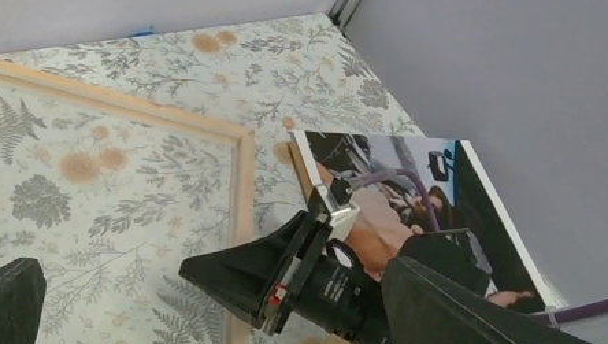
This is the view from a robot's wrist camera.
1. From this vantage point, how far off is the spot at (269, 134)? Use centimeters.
75.6 cm, roughly.
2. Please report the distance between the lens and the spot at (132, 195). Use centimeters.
Somewhere near 60.9 cm.
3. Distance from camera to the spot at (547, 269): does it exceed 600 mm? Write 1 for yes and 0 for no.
1
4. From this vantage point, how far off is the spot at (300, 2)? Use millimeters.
Depth: 939 mm.
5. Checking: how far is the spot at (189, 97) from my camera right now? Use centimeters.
It's roughly 73.4 cm from the lens.
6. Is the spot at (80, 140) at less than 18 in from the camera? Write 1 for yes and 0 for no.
0
